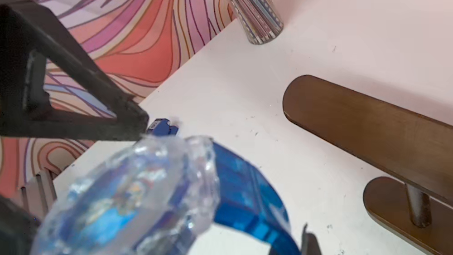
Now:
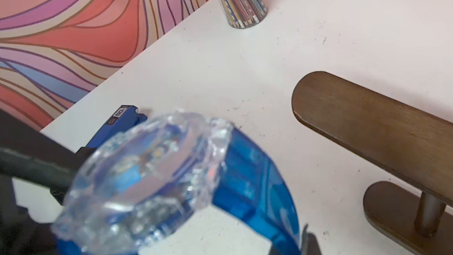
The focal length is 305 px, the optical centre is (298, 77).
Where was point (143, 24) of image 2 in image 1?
[176, 46]
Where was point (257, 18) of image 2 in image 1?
[274, 34]
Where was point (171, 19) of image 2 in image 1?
[200, 40]
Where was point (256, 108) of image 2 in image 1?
[271, 116]
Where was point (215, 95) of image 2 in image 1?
[236, 106]
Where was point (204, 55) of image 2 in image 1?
[227, 71]
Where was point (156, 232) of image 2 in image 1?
moved
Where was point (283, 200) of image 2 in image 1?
on the gripper
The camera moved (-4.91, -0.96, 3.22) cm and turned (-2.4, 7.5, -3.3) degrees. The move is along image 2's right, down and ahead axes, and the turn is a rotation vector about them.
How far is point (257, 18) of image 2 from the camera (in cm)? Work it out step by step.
Same point in image 1: (274, 34)
Lens distortion: small, but non-square pixels can throw off triangulation
Depth: about 58.7 cm
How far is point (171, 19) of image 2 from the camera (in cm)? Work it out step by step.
Same point in image 1: (200, 40)
Lens distortion: small, but non-square pixels can throw off triangulation
Depth: about 69.2 cm
